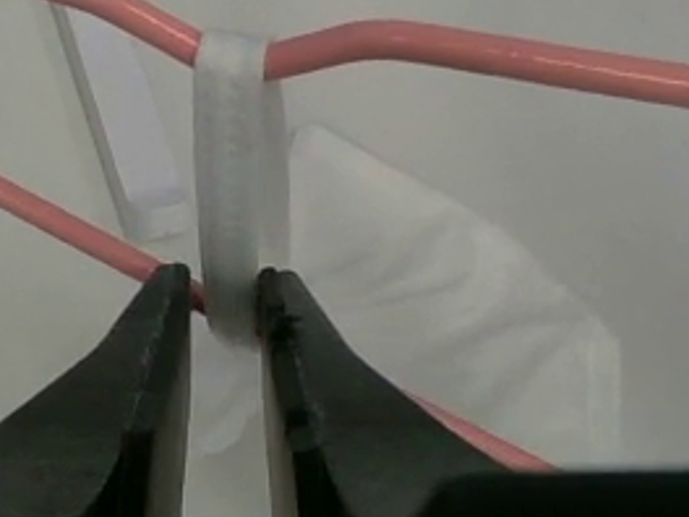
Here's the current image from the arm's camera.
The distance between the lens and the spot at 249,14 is 54.2 centimeters.
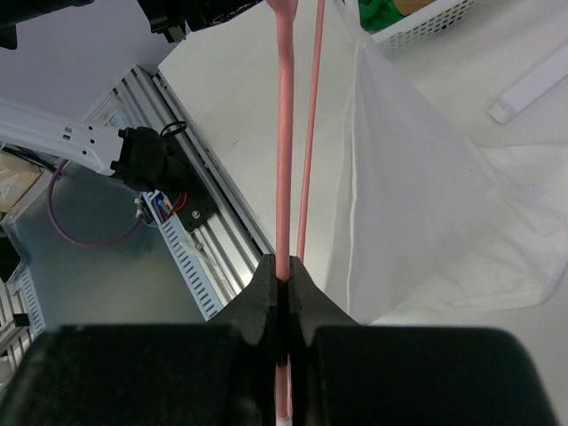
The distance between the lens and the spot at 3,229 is 81.3 centimeters.
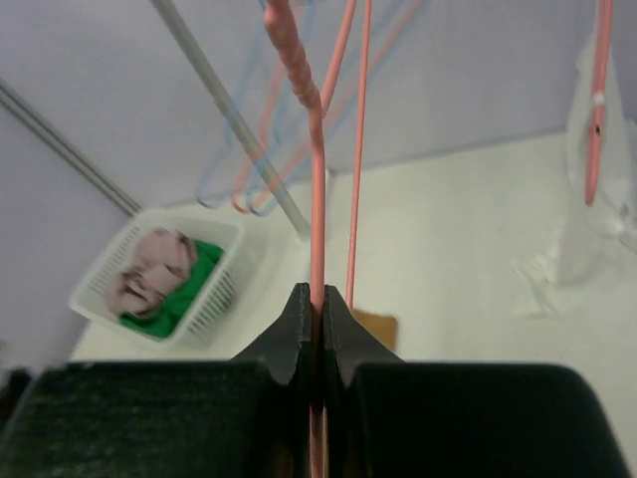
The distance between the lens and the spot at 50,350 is 84.3 centimeters.
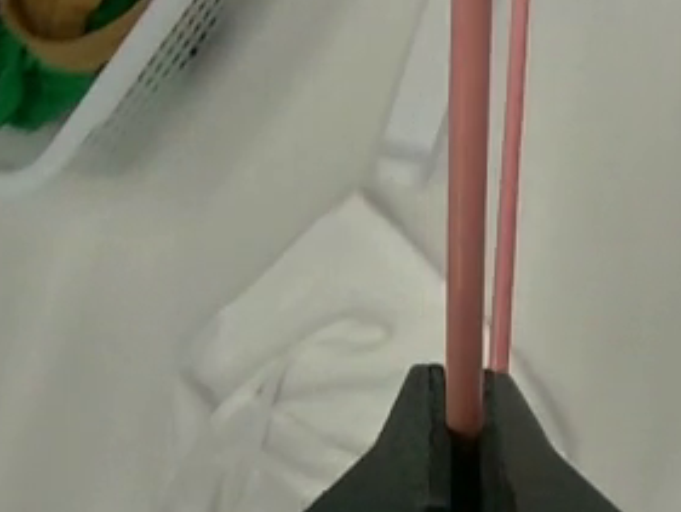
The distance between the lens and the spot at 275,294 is 54.5 centimeters.
